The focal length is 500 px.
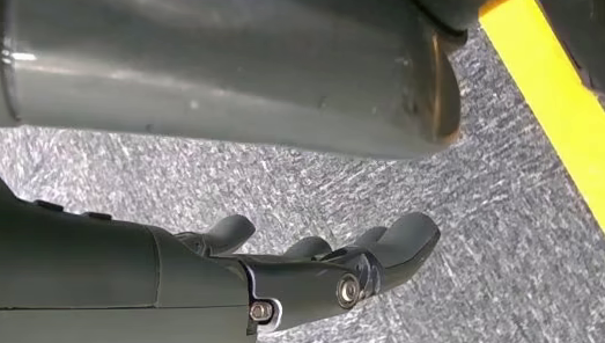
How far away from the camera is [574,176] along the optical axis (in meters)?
0.60

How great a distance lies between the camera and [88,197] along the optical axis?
1081 millimetres

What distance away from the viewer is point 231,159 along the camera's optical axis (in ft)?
2.85

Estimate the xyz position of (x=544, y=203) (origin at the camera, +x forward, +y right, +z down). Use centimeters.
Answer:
(62.2, 30.3, 4.0)

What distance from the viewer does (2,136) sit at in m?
1.23

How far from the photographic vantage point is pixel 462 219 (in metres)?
0.68

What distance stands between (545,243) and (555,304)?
79 millimetres

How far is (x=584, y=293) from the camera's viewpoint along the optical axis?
60.9 centimetres

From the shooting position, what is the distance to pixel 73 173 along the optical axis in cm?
110.0

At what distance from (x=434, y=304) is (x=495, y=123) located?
0.874 feet

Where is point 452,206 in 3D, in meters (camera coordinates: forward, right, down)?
(0.680, 0.205, 0.049)

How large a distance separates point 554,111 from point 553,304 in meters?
0.24

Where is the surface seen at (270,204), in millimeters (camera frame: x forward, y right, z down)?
(835, -54, 56)

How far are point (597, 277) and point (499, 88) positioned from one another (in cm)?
26.1

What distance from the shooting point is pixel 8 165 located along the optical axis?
123.2 cm

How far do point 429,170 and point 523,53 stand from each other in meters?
0.19

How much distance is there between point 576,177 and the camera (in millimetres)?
600

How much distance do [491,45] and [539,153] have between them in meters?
0.15
